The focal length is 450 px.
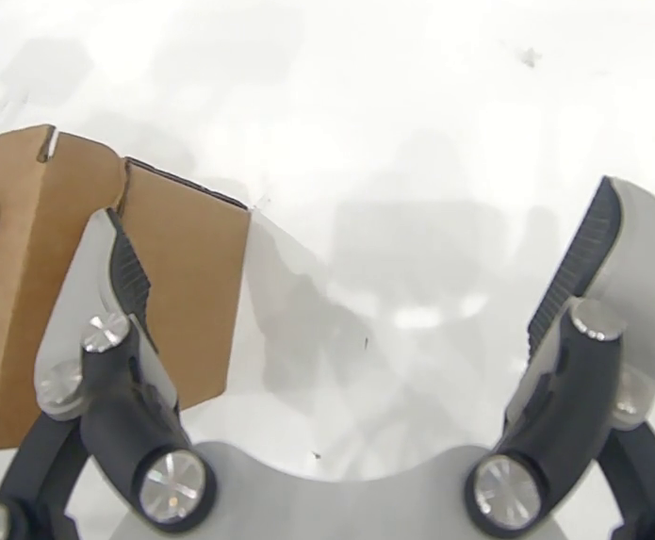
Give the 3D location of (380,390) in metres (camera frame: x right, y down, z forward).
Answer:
(0.022, 0.046, 0.189)

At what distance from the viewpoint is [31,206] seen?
0.126 meters

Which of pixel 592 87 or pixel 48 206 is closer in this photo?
pixel 48 206

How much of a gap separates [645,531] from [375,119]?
0.166 metres

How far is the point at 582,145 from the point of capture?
0.575 ft

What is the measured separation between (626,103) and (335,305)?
14.5 cm

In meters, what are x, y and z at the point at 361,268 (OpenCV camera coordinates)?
(0.016, -0.002, 0.195)

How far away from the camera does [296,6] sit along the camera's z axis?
21.4 centimetres

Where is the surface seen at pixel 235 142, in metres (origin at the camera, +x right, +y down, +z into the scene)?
(-0.043, -0.062, 0.215)

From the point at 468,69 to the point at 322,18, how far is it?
0.256ft

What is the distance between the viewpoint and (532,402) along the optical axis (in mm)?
76

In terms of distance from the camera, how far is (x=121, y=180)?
0.451 feet

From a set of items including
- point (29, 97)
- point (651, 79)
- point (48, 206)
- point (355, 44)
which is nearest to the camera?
point (48, 206)

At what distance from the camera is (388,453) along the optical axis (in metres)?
0.186

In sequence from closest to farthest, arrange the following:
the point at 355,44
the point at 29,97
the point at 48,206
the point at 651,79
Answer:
the point at 48,206 → the point at 651,79 → the point at 355,44 → the point at 29,97

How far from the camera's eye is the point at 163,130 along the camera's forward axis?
22.7cm

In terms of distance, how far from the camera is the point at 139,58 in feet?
0.774

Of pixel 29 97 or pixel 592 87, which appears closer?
pixel 592 87

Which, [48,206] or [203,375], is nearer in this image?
[48,206]

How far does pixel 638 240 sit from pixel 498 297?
4.12 inches

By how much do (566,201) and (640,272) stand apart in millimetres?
112

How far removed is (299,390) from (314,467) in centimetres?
2.9

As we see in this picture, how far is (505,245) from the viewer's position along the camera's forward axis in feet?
0.592
